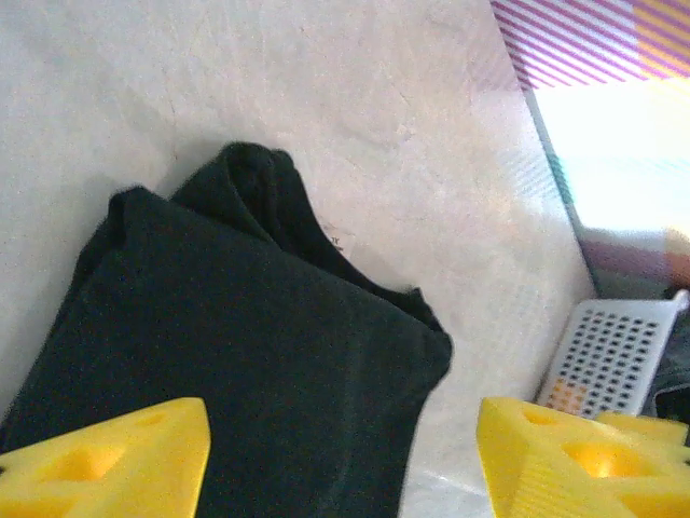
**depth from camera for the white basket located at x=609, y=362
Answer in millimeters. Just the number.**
468

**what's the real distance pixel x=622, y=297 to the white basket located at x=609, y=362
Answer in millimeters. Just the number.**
157

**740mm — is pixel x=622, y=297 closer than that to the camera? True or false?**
True.

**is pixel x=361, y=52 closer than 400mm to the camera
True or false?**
True.

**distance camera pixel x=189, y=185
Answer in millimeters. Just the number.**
171

